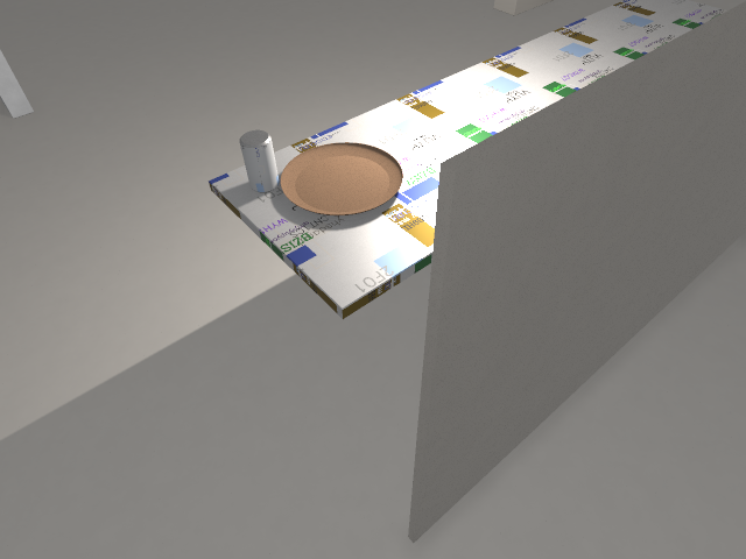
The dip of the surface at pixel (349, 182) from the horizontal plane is 0 deg.
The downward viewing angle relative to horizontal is 47 deg.
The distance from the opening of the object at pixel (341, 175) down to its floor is 2 centimetres.
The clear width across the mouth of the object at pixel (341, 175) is 27 centimetres.
